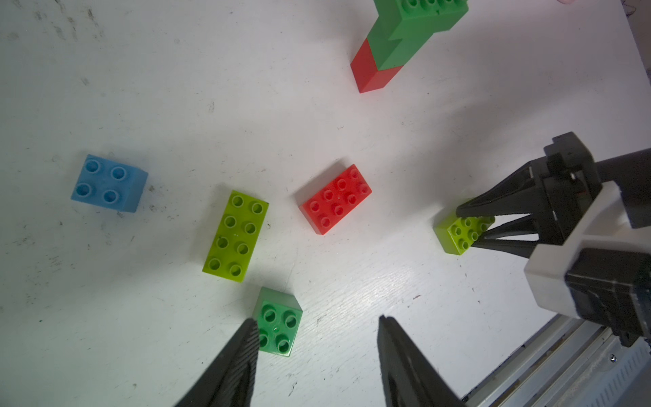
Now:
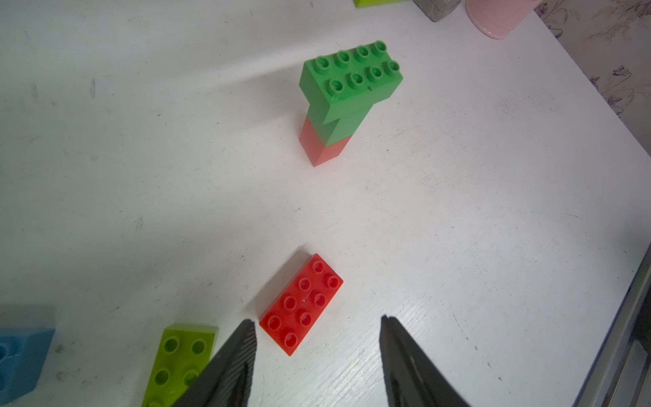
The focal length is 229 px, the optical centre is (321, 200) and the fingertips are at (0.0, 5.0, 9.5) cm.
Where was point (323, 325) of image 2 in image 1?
[349, 224]
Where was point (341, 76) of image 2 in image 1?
out of view
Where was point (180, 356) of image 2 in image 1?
[244, 211]
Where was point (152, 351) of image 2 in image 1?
[220, 207]
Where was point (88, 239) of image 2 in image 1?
[172, 111]
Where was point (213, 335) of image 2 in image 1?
[268, 204]
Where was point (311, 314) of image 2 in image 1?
[343, 208]
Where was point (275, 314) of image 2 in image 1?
[316, 200]
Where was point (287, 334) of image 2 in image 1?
[323, 218]
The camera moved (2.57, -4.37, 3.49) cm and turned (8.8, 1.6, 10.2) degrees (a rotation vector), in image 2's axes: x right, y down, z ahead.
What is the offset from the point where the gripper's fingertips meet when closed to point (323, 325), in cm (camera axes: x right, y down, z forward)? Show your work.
Match in image 1: (349, 224)
Lens distortion: small, but non-square pixels can throw off triangulation
Depth ~ 19.0 cm
Right of the camera ~ 0.1 cm
Down from the camera ~ 9.8 cm
Offset = (right, down, depth) - fingertips = (0.1, 9.8, 19.0) - (0.0, 5.0, 9.5) = (0.1, 4.8, 9.5) cm
Between the fingers? no
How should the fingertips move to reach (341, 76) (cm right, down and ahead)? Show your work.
Match in image 1: out of view, so can't triangulate
Depth ~ 14.1 cm
Right of the camera ~ 1.2 cm
Down from the camera ~ -7.1 cm
Offset = (right, down, depth) - fingertips = (1.2, -7.1, 14.1) - (0.0, 5.0, 9.5) = (1.2, -12.1, 4.6) cm
Between the fingers? no
